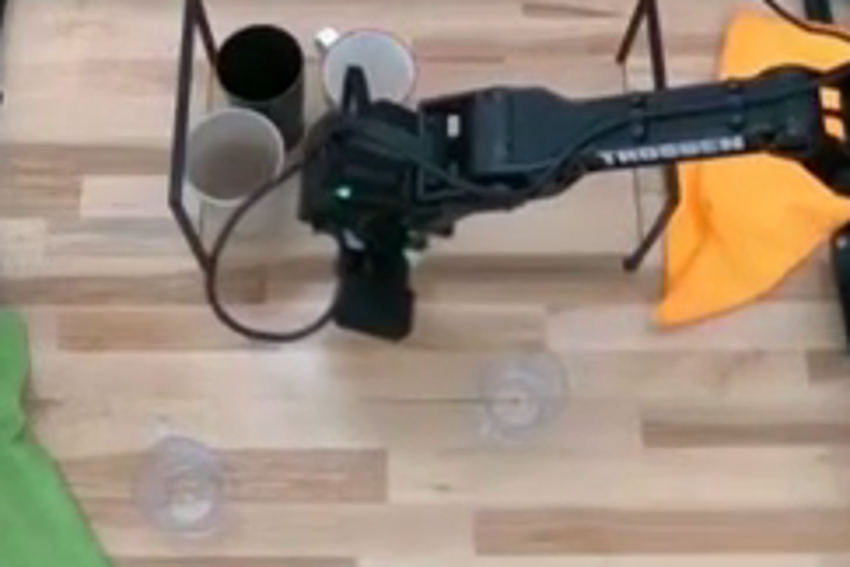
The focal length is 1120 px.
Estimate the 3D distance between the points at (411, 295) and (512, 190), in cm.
17.3
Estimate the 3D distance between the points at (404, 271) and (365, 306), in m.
0.054
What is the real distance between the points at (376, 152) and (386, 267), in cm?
14.8
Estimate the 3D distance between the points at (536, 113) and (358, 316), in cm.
22.1
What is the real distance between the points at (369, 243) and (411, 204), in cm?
7.8
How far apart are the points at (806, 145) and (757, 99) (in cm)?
4.0
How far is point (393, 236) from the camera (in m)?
0.852
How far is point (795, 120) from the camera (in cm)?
66.9
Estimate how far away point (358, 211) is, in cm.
83.2
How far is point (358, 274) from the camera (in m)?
0.845
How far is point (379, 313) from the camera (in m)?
0.841
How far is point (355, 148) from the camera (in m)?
0.744
